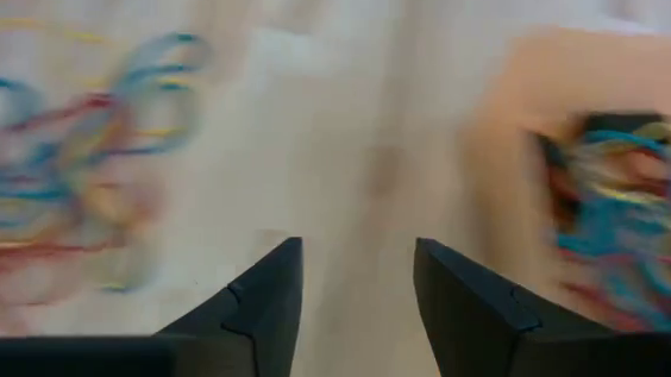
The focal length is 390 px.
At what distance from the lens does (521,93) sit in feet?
0.689

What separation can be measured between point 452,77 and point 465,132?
0.129 ft

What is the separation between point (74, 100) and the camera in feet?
0.726

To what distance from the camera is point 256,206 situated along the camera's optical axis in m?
0.211

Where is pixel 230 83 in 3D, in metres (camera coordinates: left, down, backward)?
(0.064, -0.063, -0.234)

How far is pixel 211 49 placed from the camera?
0.241m

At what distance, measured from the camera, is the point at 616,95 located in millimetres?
215

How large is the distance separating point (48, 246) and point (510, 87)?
253 mm

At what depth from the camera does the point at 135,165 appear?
21.2 cm

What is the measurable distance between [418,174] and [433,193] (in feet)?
0.046

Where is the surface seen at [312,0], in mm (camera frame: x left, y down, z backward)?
(16, -126, -261)

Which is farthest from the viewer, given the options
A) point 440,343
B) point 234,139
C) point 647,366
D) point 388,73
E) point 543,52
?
point 388,73

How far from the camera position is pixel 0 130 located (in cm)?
21.2

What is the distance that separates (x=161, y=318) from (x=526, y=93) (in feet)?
0.728

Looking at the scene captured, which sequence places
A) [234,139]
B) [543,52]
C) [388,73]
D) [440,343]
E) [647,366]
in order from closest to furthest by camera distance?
[647,366] → [440,343] → [543,52] → [234,139] → [388,73]

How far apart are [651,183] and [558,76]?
8.4cm

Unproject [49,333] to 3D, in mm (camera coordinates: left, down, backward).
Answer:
(136, 69, -180)

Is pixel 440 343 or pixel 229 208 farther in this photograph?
pixel 229 208

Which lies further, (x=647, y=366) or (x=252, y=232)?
(x=252, y=232)

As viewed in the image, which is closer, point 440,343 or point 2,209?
point 440,343

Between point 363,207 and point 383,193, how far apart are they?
15 millimetres

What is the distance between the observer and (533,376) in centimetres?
5.8

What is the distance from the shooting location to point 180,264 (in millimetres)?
197
